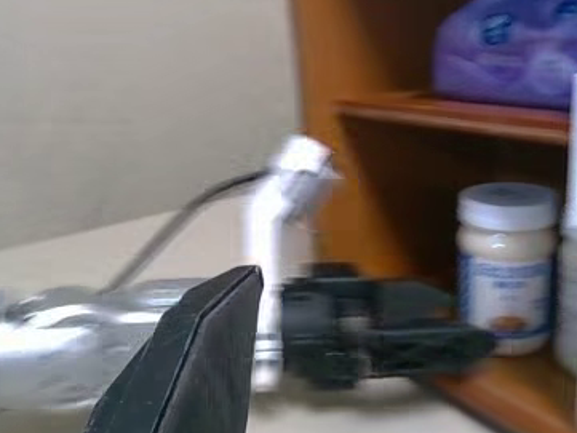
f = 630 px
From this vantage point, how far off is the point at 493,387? 306mm
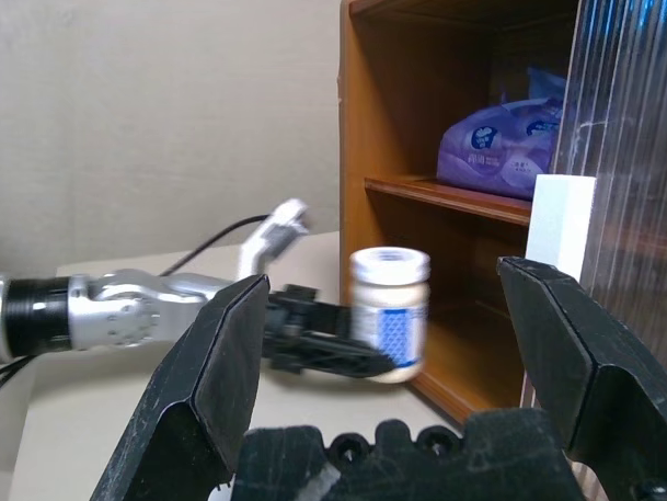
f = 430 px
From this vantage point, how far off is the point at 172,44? 779mm
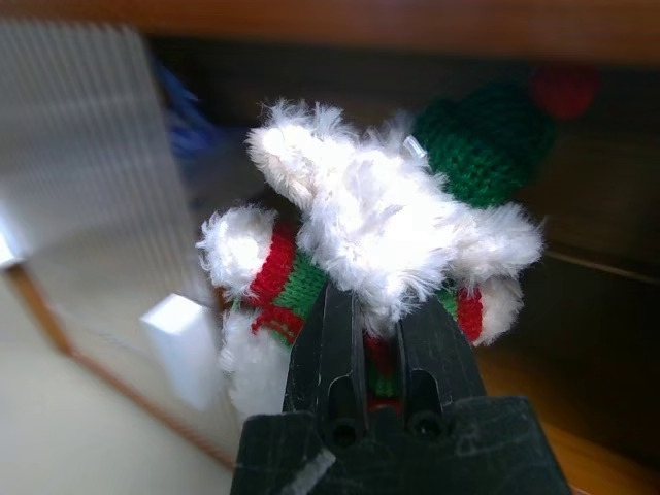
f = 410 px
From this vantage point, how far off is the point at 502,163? 109mm
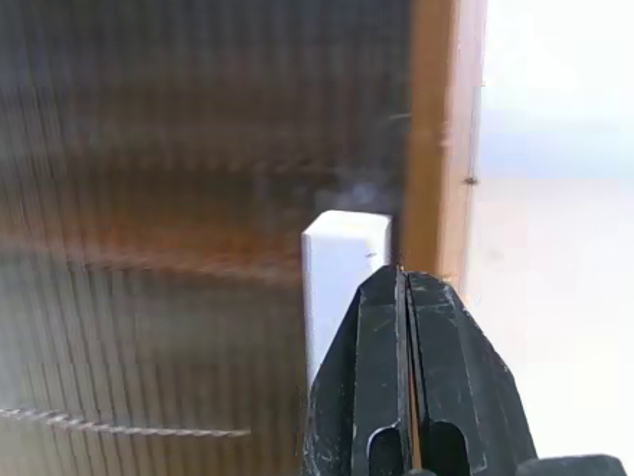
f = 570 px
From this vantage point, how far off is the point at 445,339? 82mm
